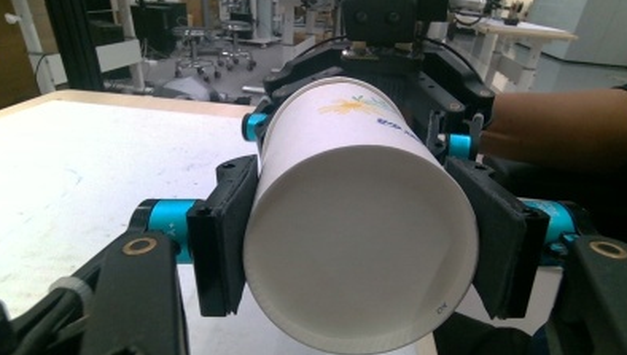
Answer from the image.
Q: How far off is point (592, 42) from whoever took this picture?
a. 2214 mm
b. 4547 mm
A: b
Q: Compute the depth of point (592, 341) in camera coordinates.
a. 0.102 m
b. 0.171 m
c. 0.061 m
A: c
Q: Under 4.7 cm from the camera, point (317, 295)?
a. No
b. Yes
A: a
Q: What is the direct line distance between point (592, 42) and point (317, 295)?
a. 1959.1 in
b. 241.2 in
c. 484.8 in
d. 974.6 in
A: b
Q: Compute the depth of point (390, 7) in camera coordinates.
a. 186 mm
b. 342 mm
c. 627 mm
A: a
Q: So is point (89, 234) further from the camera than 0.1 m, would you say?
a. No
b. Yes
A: b
